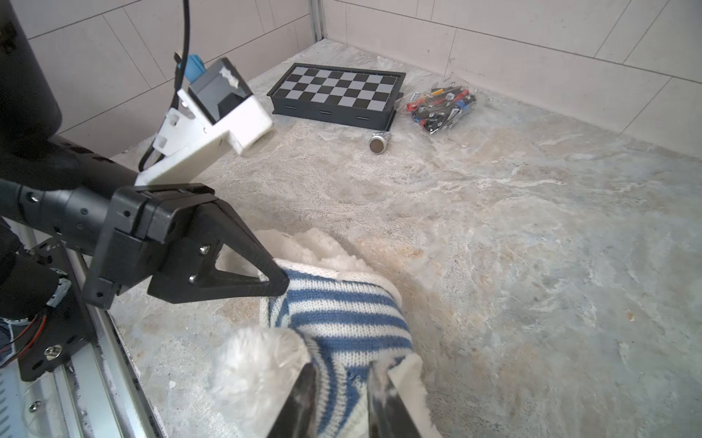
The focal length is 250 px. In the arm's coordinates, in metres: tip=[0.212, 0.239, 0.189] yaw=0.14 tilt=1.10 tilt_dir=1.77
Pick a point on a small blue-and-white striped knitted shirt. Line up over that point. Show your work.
Small blue-and-white striped knitted shirt: pixel (347, 320)
Spot straight below the gripper: (355, 409)
Offset right in the picture ≈ 0.002 m
Offset up in the picture ≈ 0.040 m
Picture right, in the arm's axes = (cos(yaw), sin(yaw)) = (cos(0.14), sin(0.14)) = (0.990, 0.140)
Picture up, in the arm's axes = (-sin(yaw), cos(yaw)) = (-0.140, 0.990)
Move = offset right × picture right + offset up × picture up = 0.002 × (0.990, 0.140) + 0.040 × (-0.140, 0.990) = (-0.004, 0.040) m
Target = tip + move = (0.212, 0.239) + (-0.004, 0.040) = (0.208, 0.279) m
Distance to move = √((-0.004)² + 0.040²) = 0.040 m
Lined up before moving (within 0.02 m)? 0.040 ≥ 0.02, so no
